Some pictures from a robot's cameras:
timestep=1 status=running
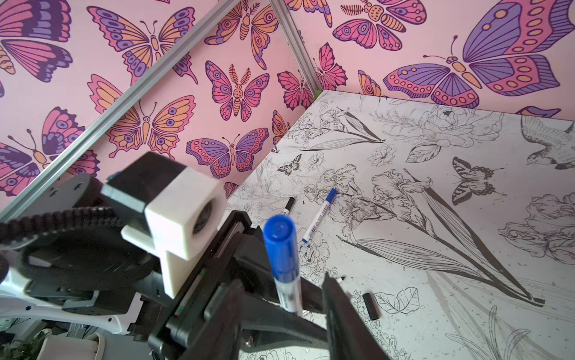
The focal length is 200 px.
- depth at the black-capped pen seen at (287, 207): 53.1 centimetres
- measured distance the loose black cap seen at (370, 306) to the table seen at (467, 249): 16.7 centimetres
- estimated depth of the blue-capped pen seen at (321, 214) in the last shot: 46.7 centimetres
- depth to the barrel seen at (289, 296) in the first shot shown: 10.9 centimetres
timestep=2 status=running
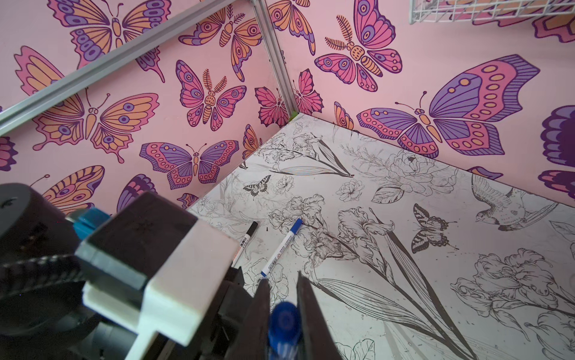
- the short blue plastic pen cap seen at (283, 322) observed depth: 7.8 centimetres
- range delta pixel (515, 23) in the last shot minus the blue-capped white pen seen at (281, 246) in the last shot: -16.9 centimetres
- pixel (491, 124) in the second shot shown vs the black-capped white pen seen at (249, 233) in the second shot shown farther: the black-capped white pen seen at (249, 233) in the second shot shown
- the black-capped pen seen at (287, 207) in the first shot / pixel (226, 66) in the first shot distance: 44.8 centimetres
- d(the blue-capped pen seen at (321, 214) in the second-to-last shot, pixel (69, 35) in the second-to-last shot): 67.7 centimetres
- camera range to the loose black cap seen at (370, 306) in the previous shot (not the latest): 32.4 centimetres
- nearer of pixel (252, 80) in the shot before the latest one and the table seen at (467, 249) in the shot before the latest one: the table seen at (467, 249) in the shot before the latest one
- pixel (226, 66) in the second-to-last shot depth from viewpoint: 63.2 centimetres
